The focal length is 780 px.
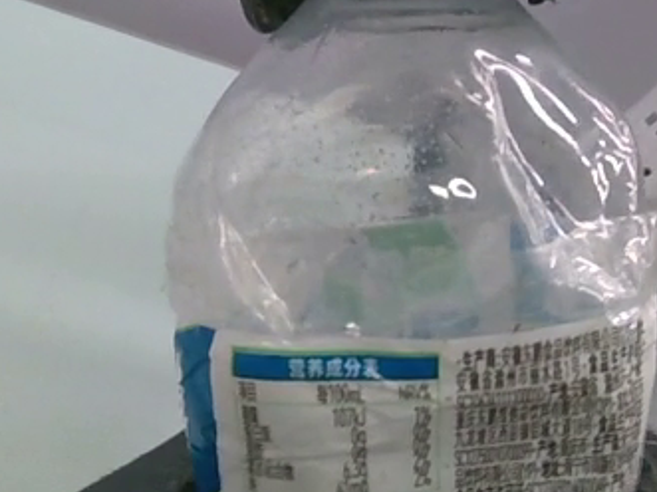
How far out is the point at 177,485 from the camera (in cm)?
9.6

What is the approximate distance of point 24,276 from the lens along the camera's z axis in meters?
0.520

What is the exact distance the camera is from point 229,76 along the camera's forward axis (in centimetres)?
72.5

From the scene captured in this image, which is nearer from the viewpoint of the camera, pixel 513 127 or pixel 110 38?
pixel 513 127

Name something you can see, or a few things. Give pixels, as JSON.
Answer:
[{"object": "clear bottle", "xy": [431, 419]}]

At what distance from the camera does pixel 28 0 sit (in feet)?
2.604

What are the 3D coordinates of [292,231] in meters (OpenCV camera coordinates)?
(-0.004, -0.002, 0.086)

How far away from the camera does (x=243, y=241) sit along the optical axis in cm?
8.8

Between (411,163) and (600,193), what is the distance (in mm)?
22

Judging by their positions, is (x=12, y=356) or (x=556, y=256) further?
(x=12, y=356)

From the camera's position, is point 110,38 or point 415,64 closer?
point 415,64

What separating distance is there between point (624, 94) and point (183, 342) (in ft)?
2.535

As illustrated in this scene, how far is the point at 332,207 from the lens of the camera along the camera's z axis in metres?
0.086

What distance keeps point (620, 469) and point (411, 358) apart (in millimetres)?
30

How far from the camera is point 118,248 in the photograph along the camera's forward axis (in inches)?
21.84

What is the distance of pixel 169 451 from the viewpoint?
0.110 metres

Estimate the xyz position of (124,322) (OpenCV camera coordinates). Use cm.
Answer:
(-12.9, 5.0, 51.5)

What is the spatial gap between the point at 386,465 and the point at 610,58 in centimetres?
75.1
